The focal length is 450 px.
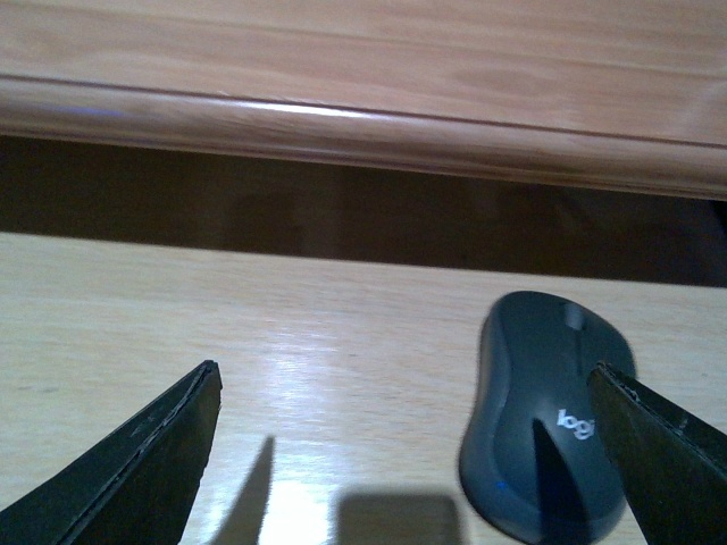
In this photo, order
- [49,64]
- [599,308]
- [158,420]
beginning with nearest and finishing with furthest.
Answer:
[158,420] < [49,64] < [599,308]

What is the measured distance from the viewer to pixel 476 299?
8.21 inches

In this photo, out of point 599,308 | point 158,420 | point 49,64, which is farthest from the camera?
point 599,308

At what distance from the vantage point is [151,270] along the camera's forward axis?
0.204 metres

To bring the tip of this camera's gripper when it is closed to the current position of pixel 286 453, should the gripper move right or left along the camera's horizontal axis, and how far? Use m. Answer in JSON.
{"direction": "left", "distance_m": 0.036}

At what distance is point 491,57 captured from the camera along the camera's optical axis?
16.2 cm

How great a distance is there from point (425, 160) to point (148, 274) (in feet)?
0.440

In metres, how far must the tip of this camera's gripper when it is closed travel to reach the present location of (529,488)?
0.072

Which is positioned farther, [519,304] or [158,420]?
[519,304]

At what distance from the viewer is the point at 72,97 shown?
0.139 m

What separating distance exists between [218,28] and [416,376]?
0.492 ft

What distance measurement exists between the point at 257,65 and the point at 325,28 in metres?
0.032

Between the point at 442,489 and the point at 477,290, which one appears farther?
the point at 477,290

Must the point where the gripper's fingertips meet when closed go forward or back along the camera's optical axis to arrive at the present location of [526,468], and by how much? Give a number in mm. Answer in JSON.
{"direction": "forward", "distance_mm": 41}

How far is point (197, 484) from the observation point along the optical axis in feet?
0.295

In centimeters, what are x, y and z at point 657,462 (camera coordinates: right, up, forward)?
(5.3, -3.3, 8.0)

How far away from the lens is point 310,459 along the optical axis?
16.2 cm

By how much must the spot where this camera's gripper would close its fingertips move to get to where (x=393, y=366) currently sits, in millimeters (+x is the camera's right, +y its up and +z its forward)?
(4, -14, 86)

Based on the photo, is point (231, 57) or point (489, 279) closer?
point (231, 57)

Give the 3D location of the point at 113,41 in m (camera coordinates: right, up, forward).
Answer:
(-0.085, 0.081, 0.152)

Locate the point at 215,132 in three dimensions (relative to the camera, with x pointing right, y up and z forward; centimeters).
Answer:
(-4.7, 4.6, 14.2)

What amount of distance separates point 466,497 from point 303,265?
0.118 m

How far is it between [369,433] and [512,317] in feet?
0.232

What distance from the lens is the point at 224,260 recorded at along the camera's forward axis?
21.0 centimetres

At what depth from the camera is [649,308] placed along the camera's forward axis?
21.2 centimetres

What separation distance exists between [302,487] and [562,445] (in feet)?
0.287

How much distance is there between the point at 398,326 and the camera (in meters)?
0.198
